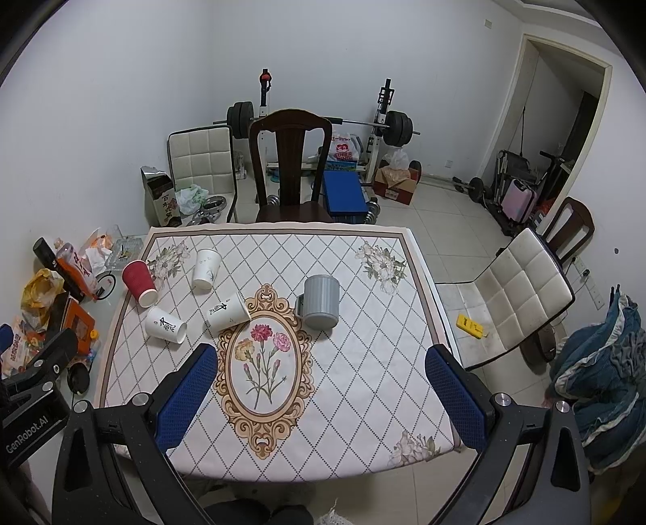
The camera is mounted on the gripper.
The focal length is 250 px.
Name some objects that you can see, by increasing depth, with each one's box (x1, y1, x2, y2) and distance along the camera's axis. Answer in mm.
1. white paper cup: [145, 307, 187, 344]; 448 mm
2. white paper cup: [207, 292, 251, 332]; 493 mm
3. red paper cup: [122, 260, 158, 308]; 503 mm
4. gray mug: [295, 275, 340, 330]; 505 mm
5. white paper cup: [192, 249, 222, 290]; 569 mm
6. glass ashtray: [105, 237, 143, 271]; 622 mm
7. white cushioned chair: [437, 228, 575, 370]; 769 mm
8. yellow object: [456, 314, 484, 339]; 896 mm
9. cardboard box: [141, 166, 182, 227]; 985 mm
10. dark wooden chair: [249, 109, 333, 223]; 1049 mm
11. white cushioned chair: [167, 126, 237, 222]; 1177 mm
12. barbell: [213, 101, 420, 147]; 1652 mm
13. pink suitcase: [502, 179, 538, 224]; 1857 mm
14. cardboard box: [373, 168, 419, 205]; 2060 mm

